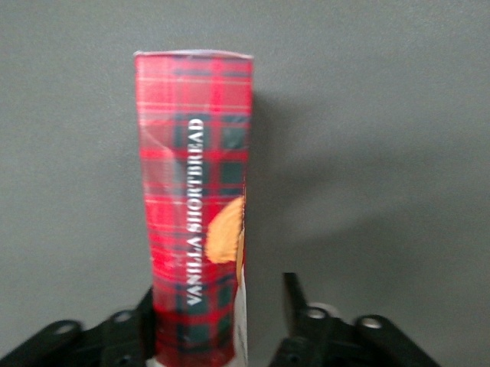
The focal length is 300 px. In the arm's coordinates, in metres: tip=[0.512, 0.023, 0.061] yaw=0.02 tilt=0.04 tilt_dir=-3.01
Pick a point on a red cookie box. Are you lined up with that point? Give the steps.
Red cookie box: at (195, 207)
Where the gripper would land: (225, 282)
Gap right in the image ≈ -0.005 m
Gap up in the image ≈ 0.053 m
Image right, in the arm's axes = (cos(yaw), sin(yaw)) = (cos(0.02), sin(0.02)) = (1.000, 0.020)
Image up, in the arm's axes = (-sin(yaw), cos(yaw)) = (-0.020, 1.000)
Move = gap right · image right + gap up · image up = -0.005 · (1.000, 0.020) + 0.053 · (-0.020, 1.000) = (-0.006, 0.053) m
New position = tip + move = (0.512, 0.023) + (-0.006, 0.053) = (0.506, 0.076) m
Distance to move = √((-0.006)² + 0.053²) = 0.053 m
Lined up (within 0.02 m)? 0.053 ≥ 0.02, so no
